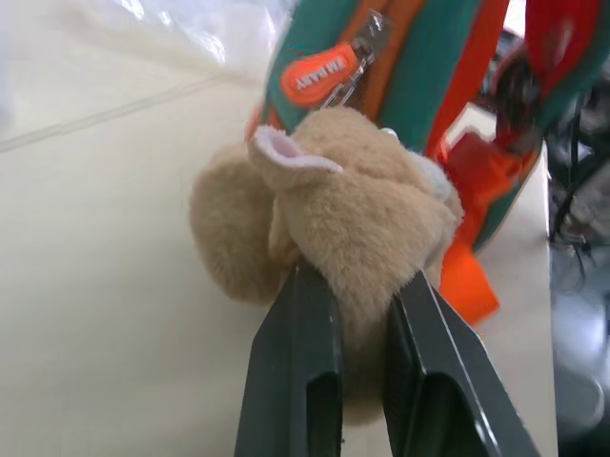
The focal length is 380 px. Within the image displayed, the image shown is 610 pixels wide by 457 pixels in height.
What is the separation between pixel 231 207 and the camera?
9.9 centimetres

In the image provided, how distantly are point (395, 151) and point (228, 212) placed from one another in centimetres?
4.5

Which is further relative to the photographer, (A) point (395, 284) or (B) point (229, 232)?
(B) point (229, 232)

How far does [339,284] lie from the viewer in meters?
0.068

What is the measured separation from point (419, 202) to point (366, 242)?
0.056 ft

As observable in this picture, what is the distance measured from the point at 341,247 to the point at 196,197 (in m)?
0.051

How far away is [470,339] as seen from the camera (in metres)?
0.063

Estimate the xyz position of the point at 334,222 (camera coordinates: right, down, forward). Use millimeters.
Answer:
(6, -1, 72)

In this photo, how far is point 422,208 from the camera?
0.256ft

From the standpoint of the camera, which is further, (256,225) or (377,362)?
(256,225)

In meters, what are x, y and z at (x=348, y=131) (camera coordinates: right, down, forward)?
(0.010, -0.023, 0.089)

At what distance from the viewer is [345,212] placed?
73 millimetres

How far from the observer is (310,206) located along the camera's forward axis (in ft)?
0.247

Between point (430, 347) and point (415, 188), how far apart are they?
0.116 feet

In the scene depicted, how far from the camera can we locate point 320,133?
9.1 centimetres

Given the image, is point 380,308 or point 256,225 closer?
point 380,308

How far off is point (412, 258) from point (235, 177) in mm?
51

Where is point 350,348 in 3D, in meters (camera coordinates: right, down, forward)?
(0.008, 0.022, 0.068)

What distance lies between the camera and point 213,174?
0.102 meters

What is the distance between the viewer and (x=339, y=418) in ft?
0.202

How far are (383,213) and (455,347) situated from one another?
27 mm
